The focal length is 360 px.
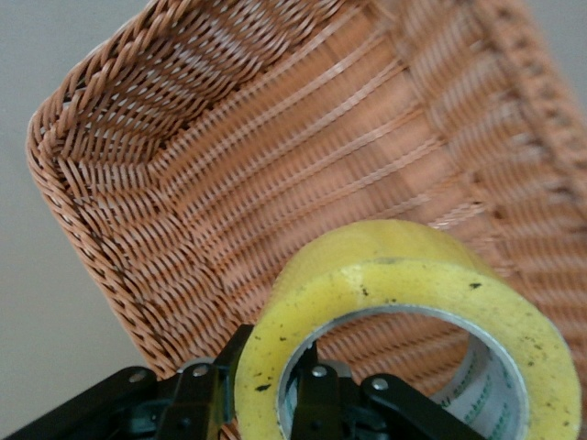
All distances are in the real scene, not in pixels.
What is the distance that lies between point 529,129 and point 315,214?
12.2 cm

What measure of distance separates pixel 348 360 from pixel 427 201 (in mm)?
118

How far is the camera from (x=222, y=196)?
0.781 feet

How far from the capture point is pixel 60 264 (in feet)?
0.914

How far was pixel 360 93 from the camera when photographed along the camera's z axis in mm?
211

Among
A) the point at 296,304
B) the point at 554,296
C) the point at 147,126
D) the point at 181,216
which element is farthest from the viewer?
the point at 181,216

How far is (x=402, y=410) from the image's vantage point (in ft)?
0.318

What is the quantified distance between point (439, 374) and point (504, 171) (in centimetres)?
13.5

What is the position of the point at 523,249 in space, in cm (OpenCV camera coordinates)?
(12.6, 1.4, 19.6)

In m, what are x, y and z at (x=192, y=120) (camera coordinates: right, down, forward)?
(-0.069, -0.068, 0.234)

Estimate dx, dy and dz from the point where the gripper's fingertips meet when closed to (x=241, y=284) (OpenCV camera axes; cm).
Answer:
(-2.8, -2.0, 8.2)

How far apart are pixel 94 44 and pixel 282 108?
0.143 metres

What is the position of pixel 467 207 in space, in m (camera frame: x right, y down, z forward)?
(0.101, -0.010, 0.210)

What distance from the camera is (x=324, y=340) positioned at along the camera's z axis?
0.791 feet

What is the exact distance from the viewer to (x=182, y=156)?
23.8cm

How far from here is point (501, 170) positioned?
180 millimetres

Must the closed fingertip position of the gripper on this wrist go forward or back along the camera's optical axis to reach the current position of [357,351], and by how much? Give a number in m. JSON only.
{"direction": "forward", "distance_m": 0.074}

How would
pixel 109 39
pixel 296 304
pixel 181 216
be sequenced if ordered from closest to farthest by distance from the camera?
pixel 296 304, pixel 109 39, pixel 181 216

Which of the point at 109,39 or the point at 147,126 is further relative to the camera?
the point at 147,126

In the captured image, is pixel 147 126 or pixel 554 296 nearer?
pixel 554 296

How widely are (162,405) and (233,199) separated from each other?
148 millimetres

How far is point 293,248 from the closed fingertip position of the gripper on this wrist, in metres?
0.085

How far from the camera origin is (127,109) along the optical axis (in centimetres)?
20.6

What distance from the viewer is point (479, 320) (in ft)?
0.324

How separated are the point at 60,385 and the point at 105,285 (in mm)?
167

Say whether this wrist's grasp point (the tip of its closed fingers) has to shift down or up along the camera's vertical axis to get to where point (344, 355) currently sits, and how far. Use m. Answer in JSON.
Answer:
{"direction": "down", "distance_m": 0.027}

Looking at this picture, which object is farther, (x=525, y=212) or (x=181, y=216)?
(x=181, y=216)
